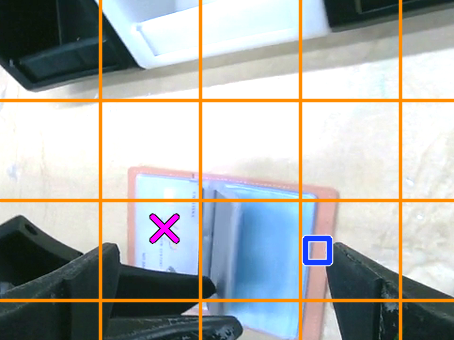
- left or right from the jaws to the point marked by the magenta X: Left.
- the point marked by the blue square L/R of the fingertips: Right.
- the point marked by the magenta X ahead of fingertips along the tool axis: 8.1 centimetres.
